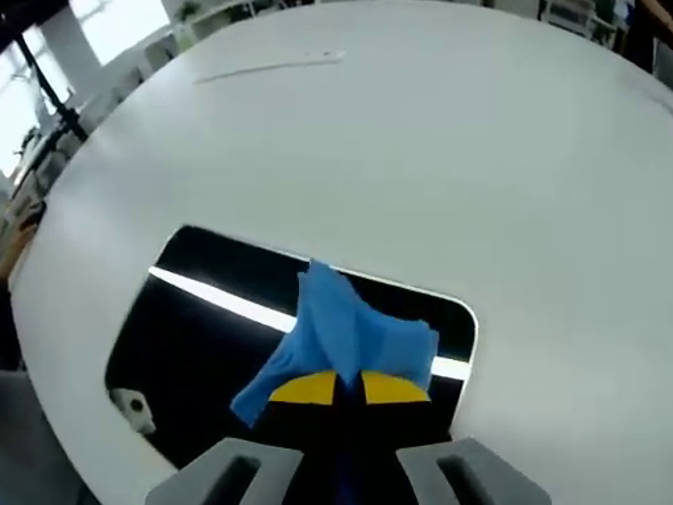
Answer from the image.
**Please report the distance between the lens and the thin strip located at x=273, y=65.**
36.2 cm.

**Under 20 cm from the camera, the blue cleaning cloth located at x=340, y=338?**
Yep.

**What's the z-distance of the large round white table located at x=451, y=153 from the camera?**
19.7 cm.

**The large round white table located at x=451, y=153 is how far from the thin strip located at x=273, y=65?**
33.5 cm.

